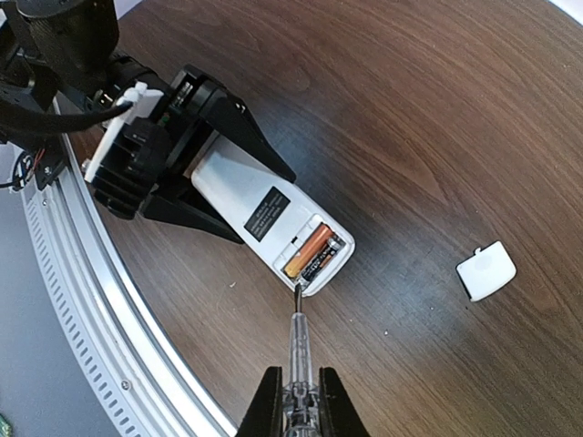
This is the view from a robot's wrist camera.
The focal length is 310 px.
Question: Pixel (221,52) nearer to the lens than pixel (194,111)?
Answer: no

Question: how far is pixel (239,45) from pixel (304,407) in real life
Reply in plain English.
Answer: The real-world distance between pixel (304,407) and pixel (239,45) is approximately 0.389 m.

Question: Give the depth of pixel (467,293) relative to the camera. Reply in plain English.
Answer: In this image, the depth of pixel (467,293) is roughly 0.224 m.

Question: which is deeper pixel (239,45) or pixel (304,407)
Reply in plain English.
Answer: Of pixel (239,45) and pixel (304,407), the one farther from the camera is pixel (239,45).

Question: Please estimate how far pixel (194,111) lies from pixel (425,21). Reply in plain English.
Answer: Straight-line distance, pixel (194,111) to pixel (425,21): 0.317 m.

